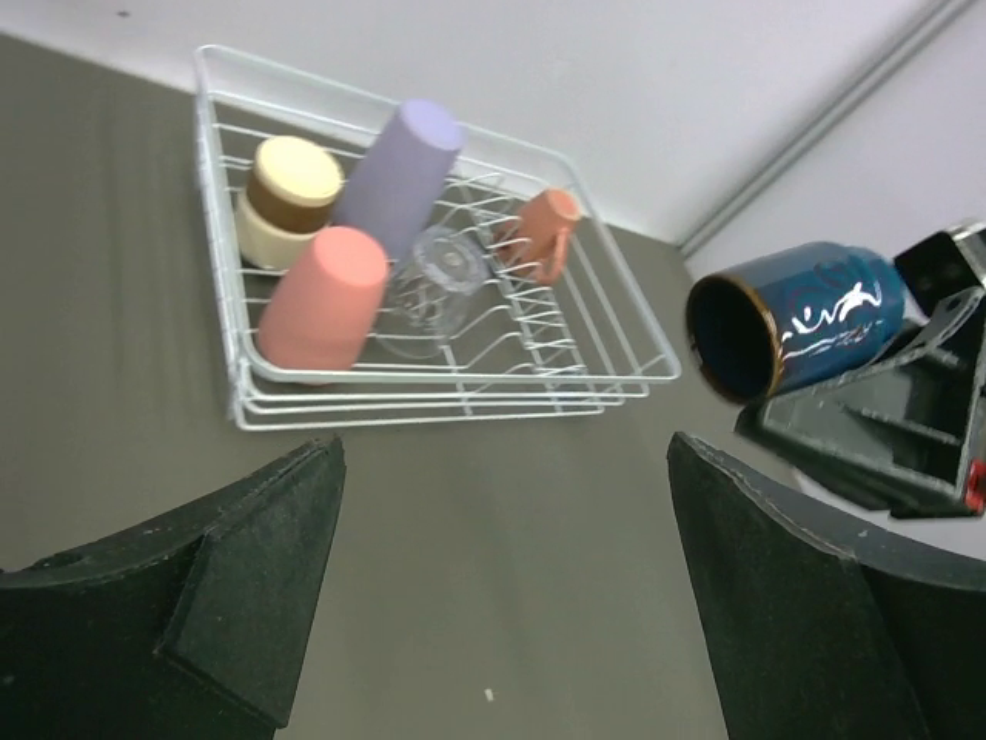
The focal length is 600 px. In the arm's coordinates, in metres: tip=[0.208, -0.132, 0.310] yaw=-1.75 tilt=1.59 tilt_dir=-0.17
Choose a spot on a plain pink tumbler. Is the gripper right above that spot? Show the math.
Plain pink tumbler: pixel (316, 322)
Going straight down, the gripper lands at: (232, 692)
Error right in the picture ≈ -0.027 m (as if seen from straight overhead; perspective puts the point's pixel right of the landing spot)
Error up in the picture ≈ 0.203 m
Picture right, in the arm's axes = (cos(yaw), sin(yaw)) = (cos(-1.75), sin(-1.75)) = (-0.178, -0.984)
Picture up, in the arm's axes = (-sin(yaw), cos(yaw)) = (0.984, -0.178)
Move = error right × picture right + error up × picture up = -0.027 × (-0.178, -0.984) + 0.203 × (0.984, -0.178) = (0.205, -0.010) m
Goal = tip + move = (0.208, -0.132) + (0.205, -0.010) = (0.413, -0.142) m
Length of the move = √(0.205² + (-0.010)²) = 0.205 m
Lined up (within 0.02 m)? 0.205 ≥ 0.02, so no
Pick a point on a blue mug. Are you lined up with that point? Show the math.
Blue mug: pixel (803, 315)
Going straight down, the gripper lands at: (232, 692)
Error right in the picture ≈ 0.129 m
Error up in the picture ≈ 0.099 m
Picture right, in the arm's axes = (cos(yaw), sin(yaw)) = (cos(-1.75), sin(-1.75)) = (-0.178, -0.984)
Picture up, in the arm's axes = (-sin(yaw), cos(yaw)) = (0.984, -0.178)
Move = error right × picture right + error up × picture up = 0.129 × (-0.178, -0.984) + 0.099 × (0.984, -0.178) = (0.074, -0.145) m
Goal = tip + move = (0.208, -0.132) + (0.074, -0.145) = (0.282, -0.277) m
Length of the move = √(0.074² + (-0.145)²) = 0.163 m
Lined up (within 0.02 m)? 0.163 ≥ 0.02, so no
